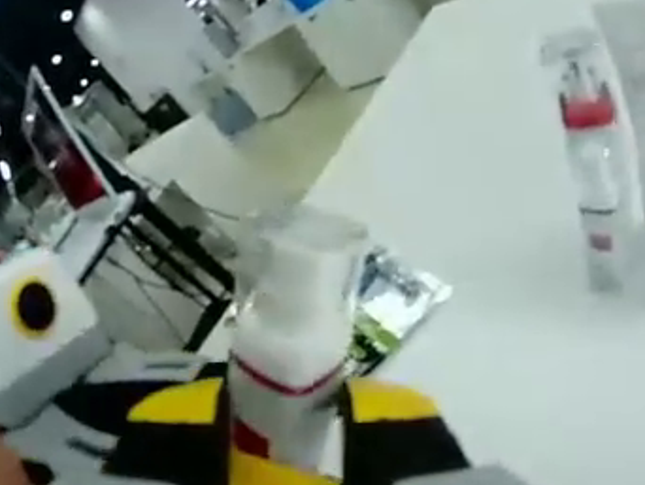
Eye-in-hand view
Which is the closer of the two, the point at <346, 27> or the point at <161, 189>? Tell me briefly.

The point at <161, 189>.

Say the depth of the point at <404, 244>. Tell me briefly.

Somewhere near 41 centimeters.

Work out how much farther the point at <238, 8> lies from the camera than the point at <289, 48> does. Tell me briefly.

109 centimeters farther.

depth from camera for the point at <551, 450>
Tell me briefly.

19 centimeters from the camera.

